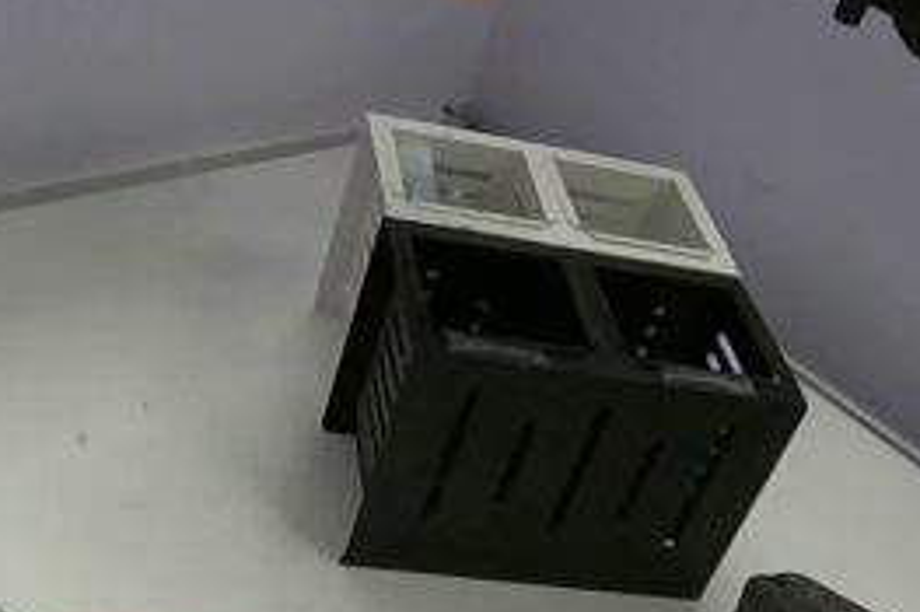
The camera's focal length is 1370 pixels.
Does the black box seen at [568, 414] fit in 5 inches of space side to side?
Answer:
No
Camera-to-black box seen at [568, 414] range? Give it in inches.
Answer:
23.7 inches
